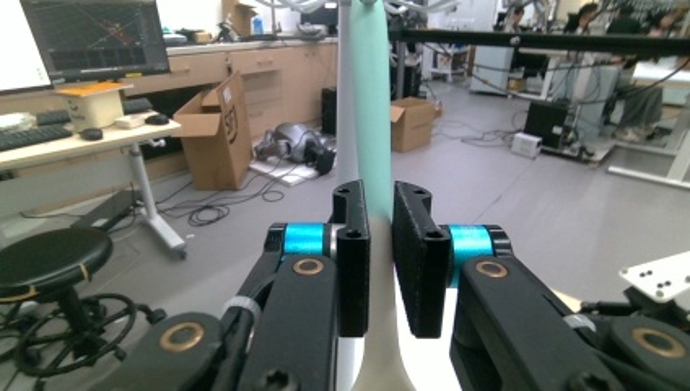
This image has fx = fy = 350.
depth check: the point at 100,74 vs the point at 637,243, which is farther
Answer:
The point at 637,243
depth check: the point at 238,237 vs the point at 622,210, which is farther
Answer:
The point at 622,210
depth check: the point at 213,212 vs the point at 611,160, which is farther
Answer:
The point at 611,160
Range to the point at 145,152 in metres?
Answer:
2.33 m
